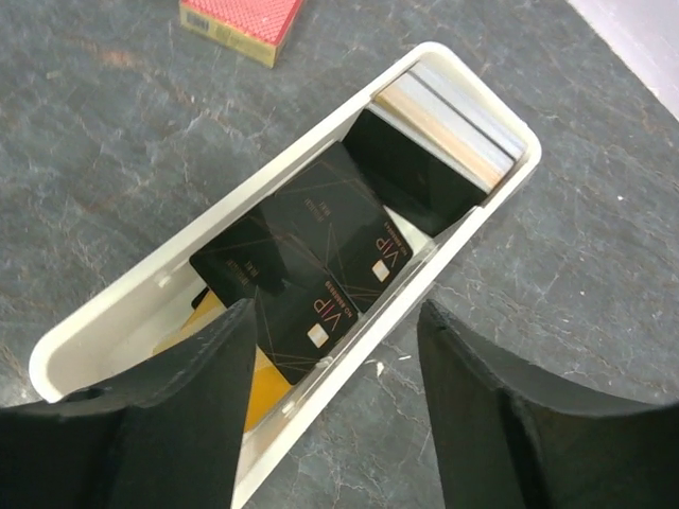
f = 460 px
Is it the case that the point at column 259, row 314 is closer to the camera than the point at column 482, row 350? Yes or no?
no
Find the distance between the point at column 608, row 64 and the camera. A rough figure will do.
41 cm
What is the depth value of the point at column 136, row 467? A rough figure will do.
6 cm
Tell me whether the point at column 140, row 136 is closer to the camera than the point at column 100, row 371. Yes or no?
no
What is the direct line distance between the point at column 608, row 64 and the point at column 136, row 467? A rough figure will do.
48 cm
